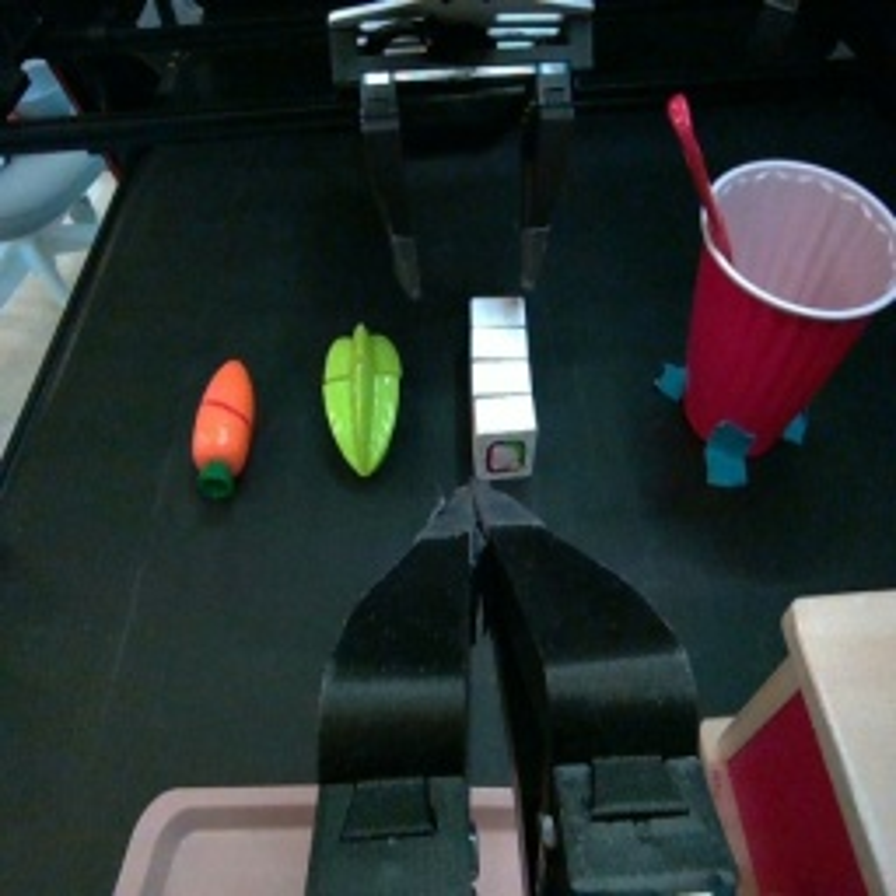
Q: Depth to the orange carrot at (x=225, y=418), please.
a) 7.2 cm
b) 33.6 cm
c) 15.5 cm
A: b
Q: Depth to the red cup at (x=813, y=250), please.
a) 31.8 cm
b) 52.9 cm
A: a
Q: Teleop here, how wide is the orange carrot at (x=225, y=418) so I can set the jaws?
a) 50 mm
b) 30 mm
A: b
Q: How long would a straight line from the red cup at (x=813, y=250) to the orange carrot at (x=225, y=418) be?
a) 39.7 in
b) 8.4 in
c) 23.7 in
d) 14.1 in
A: d
